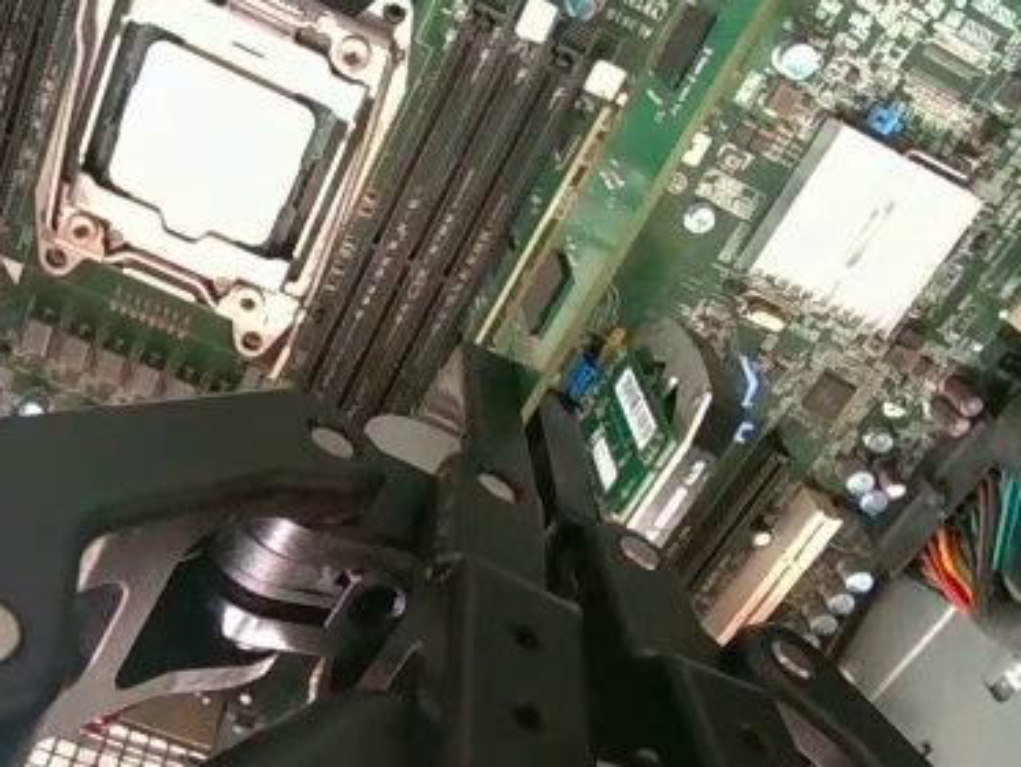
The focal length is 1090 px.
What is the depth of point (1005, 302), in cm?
29.4
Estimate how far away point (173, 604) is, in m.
0.11
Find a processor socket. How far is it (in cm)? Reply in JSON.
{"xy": [231, 105], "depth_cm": 26.2}
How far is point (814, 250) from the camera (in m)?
0.28
